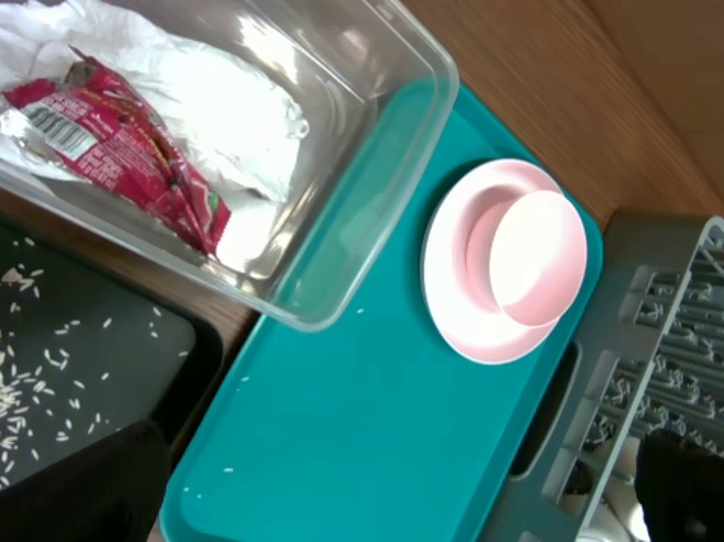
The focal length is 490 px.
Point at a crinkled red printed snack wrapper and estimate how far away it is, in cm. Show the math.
Position in the image: (97, 123)
Opposite edges: (95, 185), (164, 126)
Size in the image = sqrt((164 - 95)^2 + (185 - 126)^2) = 91 px
True size: about 4.8 cm
Distance from the camera = focal length * true size / size in the image = 490 * 4.8 / 91 = 25.8 cm
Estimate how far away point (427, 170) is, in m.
0.41
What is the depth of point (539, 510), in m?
0.46
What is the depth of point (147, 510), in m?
0.09
